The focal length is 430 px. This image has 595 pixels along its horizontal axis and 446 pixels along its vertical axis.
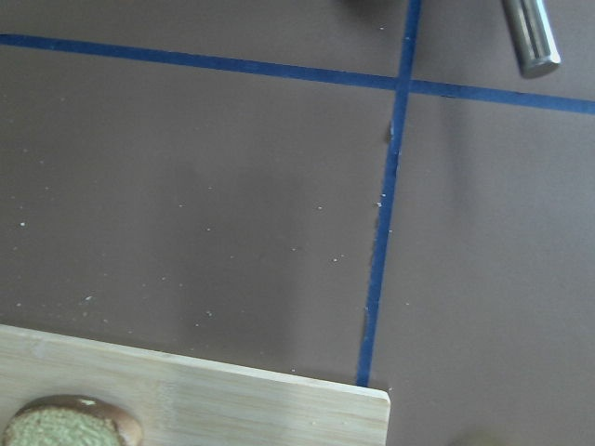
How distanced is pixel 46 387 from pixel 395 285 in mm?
291

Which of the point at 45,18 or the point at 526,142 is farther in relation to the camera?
the point at 45,18

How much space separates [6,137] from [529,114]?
425 millimetres

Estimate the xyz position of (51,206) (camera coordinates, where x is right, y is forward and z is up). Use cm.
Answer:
(-20.7, 36.0, 1.2)

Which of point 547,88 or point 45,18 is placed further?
point 45,18

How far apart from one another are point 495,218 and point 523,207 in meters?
0.023

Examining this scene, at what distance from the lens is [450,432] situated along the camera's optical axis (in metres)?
0.337

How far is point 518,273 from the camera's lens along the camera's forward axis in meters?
0.332

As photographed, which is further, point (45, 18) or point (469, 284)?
point (45, 18)

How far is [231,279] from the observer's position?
349 millimetres

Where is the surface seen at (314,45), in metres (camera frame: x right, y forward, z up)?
(0.013, 0.341, 0.140)

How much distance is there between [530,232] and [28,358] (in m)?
0.410

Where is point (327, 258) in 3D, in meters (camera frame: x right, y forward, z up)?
(0.023, 0.342, -0.030)

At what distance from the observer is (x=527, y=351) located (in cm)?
33.2

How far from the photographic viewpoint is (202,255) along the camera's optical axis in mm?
350

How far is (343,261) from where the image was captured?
342 mm

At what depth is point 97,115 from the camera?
355 mm

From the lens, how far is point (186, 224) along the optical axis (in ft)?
1.152

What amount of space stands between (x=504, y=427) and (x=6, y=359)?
0.400 metres

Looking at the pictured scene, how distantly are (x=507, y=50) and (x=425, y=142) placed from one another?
93mm

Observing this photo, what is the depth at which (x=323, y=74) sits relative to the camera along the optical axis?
1.115ft
